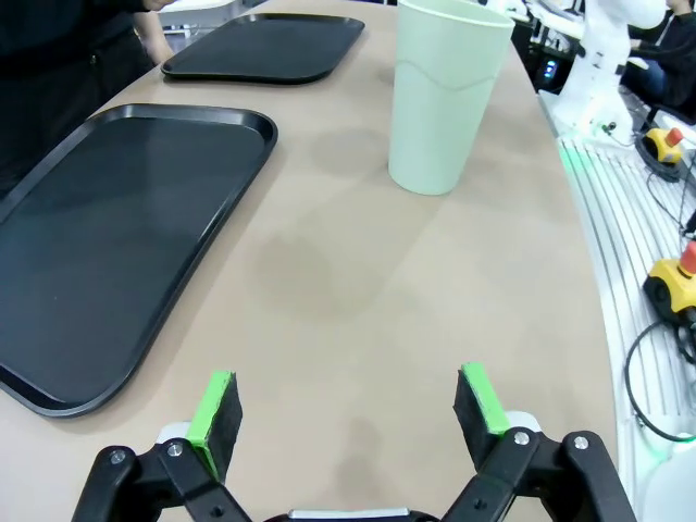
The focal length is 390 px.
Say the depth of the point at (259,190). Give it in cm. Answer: The depth is 32.8 cm.
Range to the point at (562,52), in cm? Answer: Approximately 208.2 cm.
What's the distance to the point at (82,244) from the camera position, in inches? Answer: Somewhere near 10.7 in.
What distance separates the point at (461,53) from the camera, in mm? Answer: About 230 mm.
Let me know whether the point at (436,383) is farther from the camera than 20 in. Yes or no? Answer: No
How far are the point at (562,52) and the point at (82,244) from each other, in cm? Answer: About 285.0 cm.
